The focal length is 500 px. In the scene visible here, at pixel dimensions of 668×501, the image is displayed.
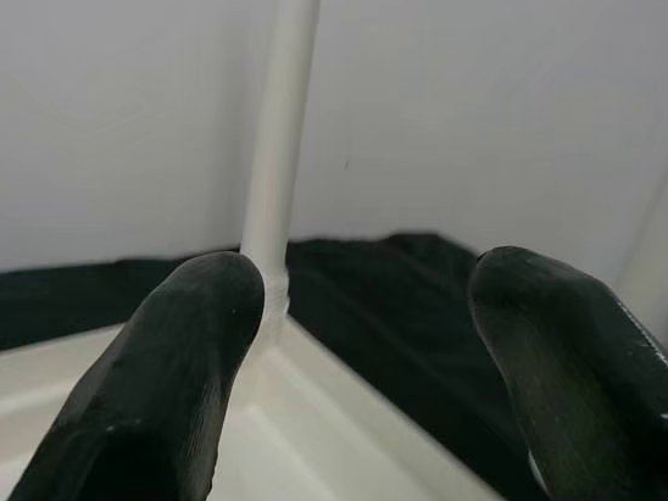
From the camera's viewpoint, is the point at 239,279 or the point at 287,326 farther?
the point at 287,326

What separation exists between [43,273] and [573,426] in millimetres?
465

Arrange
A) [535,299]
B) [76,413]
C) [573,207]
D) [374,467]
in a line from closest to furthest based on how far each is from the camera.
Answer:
[76,413]
[535,299]
[374,467]
[573,207]

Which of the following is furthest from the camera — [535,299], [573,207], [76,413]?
[573,207]

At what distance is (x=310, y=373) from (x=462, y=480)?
0.392 ft

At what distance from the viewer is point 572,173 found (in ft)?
2.72

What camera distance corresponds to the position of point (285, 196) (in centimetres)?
35.0

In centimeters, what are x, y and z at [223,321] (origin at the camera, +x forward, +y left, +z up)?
(7.6, 1.7, -1.1)

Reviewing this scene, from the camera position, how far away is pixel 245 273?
0.302 feet

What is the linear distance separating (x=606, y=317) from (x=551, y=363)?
0.01 m

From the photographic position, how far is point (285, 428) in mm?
312

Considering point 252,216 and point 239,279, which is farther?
point 252,216

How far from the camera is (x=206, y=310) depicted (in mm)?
74

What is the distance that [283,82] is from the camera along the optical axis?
1.032 ft

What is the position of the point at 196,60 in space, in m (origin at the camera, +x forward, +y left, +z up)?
(0.447, 0.126, 0.174)

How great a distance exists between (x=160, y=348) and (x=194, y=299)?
0.039ft

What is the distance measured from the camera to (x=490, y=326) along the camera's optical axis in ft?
0.30

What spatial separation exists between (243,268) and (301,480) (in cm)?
22.9

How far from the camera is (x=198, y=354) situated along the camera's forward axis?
0.216 ft

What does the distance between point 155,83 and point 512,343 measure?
42.7cm

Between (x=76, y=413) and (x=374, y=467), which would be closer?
(x=76, y=413)

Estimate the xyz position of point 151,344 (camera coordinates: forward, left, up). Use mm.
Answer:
(64, 24, -12)

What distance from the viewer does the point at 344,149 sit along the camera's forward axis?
592 mm
